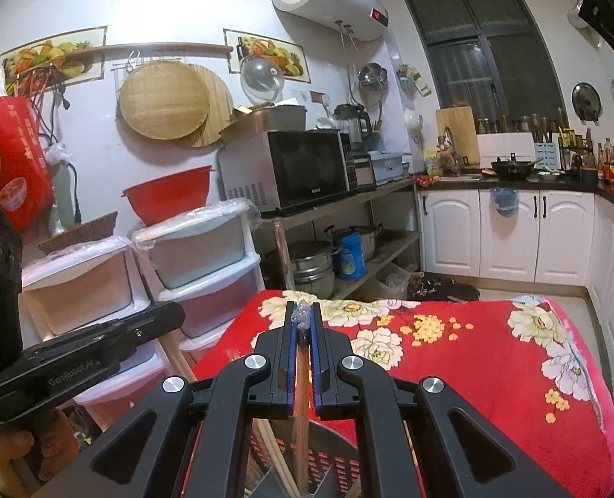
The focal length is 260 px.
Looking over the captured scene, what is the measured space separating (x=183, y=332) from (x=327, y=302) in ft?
1.358

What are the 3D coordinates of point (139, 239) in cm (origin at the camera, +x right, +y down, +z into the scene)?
(-39.6, -2.1, 53.1)

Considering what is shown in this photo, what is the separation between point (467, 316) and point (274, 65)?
51.52 inches

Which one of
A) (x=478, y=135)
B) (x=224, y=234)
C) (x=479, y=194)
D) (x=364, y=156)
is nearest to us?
(x=224, y=234)

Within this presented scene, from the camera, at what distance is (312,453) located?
0.184m

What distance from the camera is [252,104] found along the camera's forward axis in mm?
1098

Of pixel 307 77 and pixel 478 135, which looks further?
pixel 478 135

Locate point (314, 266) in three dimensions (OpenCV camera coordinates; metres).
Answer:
(0.027, 0.059, 0.915)

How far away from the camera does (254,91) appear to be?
1072 millimetres

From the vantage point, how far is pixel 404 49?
163.6 cm

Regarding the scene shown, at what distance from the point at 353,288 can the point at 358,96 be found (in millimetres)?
1454

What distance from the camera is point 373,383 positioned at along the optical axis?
70 millimetres

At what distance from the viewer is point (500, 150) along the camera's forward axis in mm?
1480

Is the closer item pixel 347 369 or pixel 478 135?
pixel 347 369

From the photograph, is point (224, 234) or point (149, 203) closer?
point (149, 203)

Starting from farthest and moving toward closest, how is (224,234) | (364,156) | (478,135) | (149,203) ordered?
(478,135), (364,156), (224,234), (149,203)

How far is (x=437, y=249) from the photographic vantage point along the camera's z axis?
162.1 centimetres

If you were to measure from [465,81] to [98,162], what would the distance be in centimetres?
253.7

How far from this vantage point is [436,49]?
62.54 inches

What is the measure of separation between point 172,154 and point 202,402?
1.012 m

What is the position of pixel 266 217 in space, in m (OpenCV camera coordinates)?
(-0.131, -0.101, 0.841)

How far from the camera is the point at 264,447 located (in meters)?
0.186

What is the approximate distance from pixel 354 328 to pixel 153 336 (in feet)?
1.395
